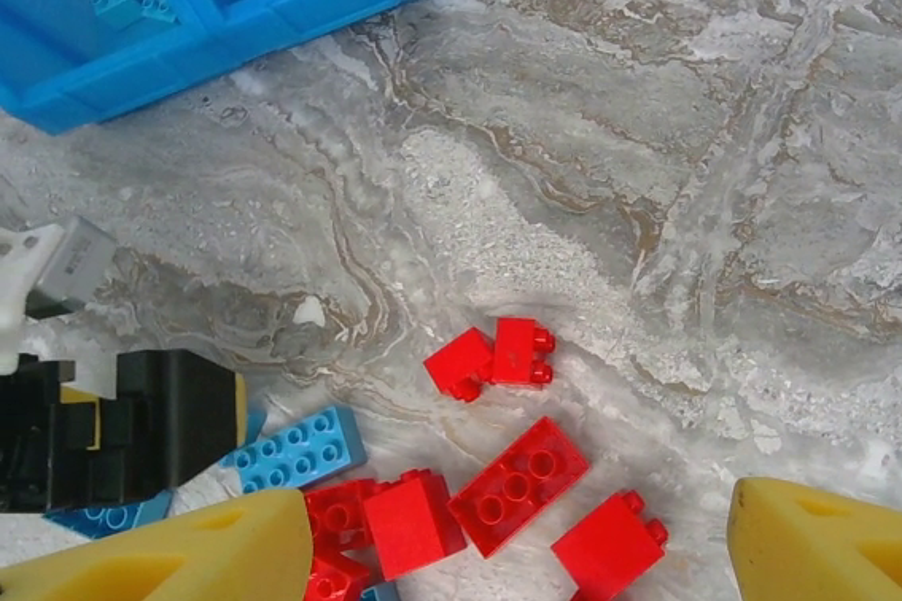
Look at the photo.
Width of the red lego at (x=543, y=463) greater than 2 cm? Write 1 for yes and 0 for no.
1
is the red two-by-two brick at (x=416, y=530) thinner than 1.8 cm across
Write 1 for yes and 0 for no.
0
How far is the red lego at (x=543, y=463) from where the picture was taken? Give it in cm. Leave out the unit.
29.3
Report the longest visible dimension of the red lego at (x=543, y=463). Give it in cm. Leave out the unit.
6.3
Nearer to camera: the blue bin at (x=58, y=45), or the red two-by-two brick at (x=416, y=530)?
red two-by-two brick
